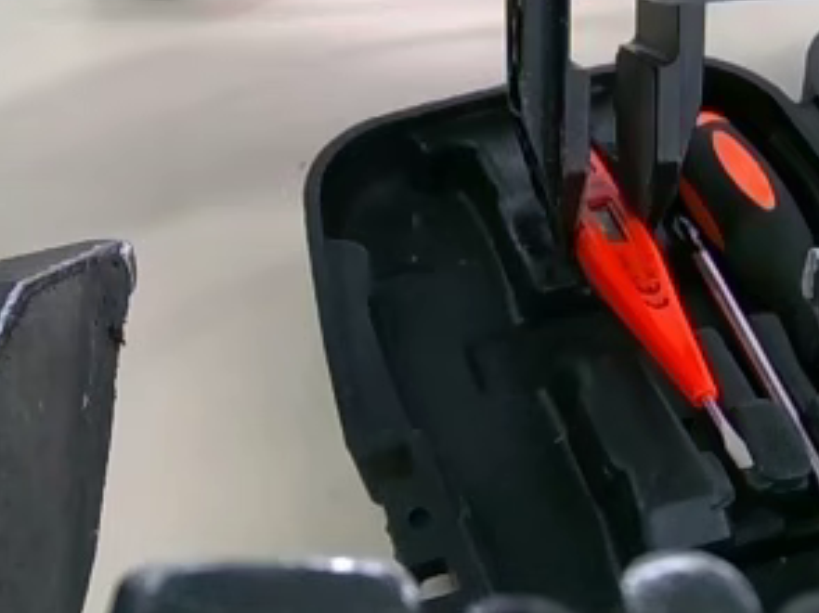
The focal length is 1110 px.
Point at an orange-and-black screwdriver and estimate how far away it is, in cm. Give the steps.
Position in the image: (736, 202)
Edge pixels: (726, 262), (800, 212)
Apparent size = √((800 − 726)² + (262 − 212)²) = 89 px
Real size ≈ 2.3 cm
Depth = focal length × real size ÷ apparent size = 1110 × 2.3 ÷ 89 = 28.7 cm
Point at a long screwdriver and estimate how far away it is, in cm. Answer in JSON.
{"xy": [625, 271], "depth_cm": 26.6}
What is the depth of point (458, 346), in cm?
27.3
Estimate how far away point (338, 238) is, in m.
0.287
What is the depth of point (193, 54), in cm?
37.2
